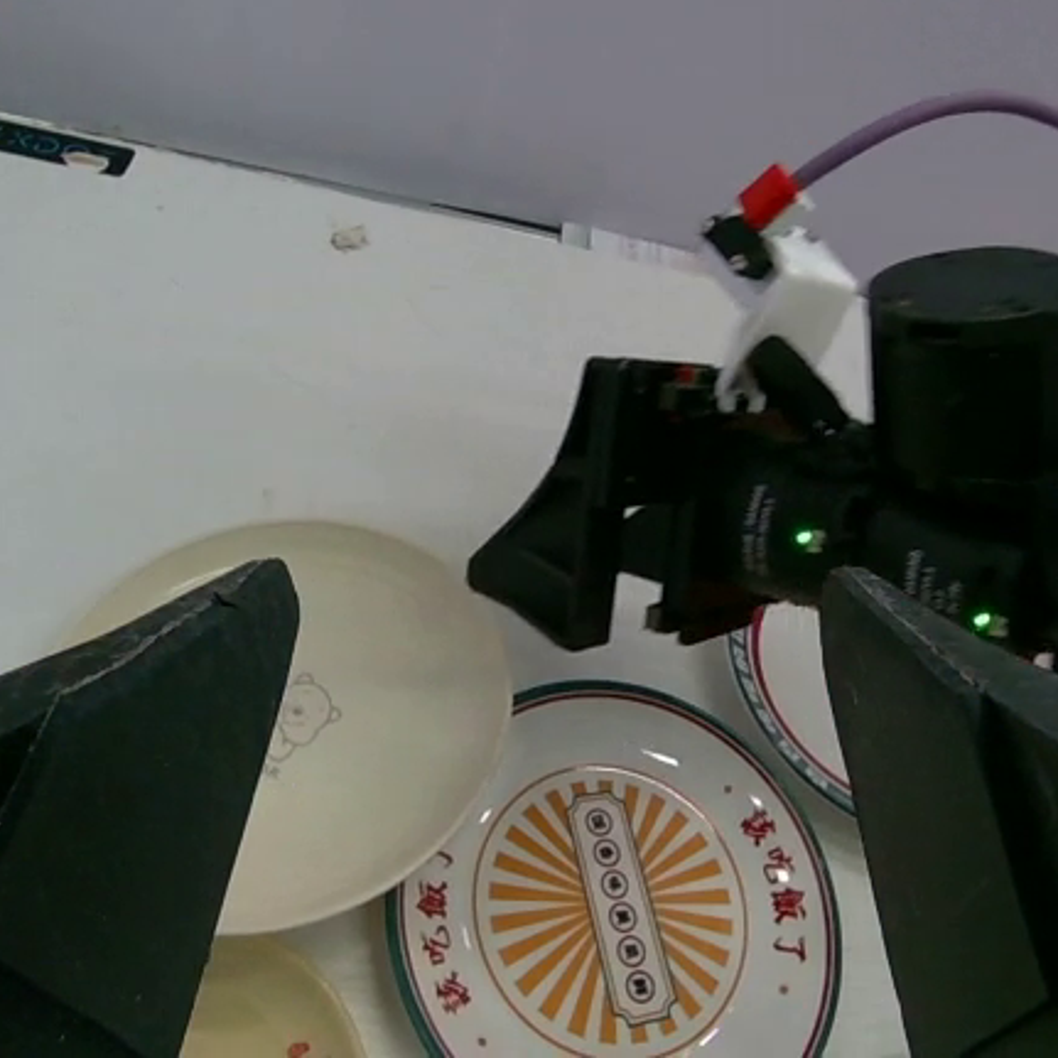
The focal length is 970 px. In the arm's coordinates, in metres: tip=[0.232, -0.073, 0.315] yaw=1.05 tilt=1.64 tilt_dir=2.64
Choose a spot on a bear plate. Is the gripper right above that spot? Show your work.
Bear plate: at (325, 691)
Going straight down, the gripper lands at: (331, 1041)
Offset right in the image ≈ -0.029 m
Offset up in the image ≈ 0.139 m
Image right, in the arm's axes = (cos(yaw), sin(yaw)) = (cos(1.05), sin(1.05)) = (0.498, 0.867)
Image up, in the arm's axes = (-sin(yaw), cos(yaw)) = (-0.867, 0.498)
Move = offset right × image right + offset up × image up = -0.029 × (0.498, 0.867) + 0.139 × (-0.867, 0.498) = (-0.135, 0.044) m
Goal = tip + move = (0.232, -0.073) + (-0.135, 0.044) = (0.097, -0.029) m
Length of the move = √((-0.135)² + 0.044²) = 0.142 m
Lined up (within 0.02 m)? 0.142 ≥ 0.02, so no
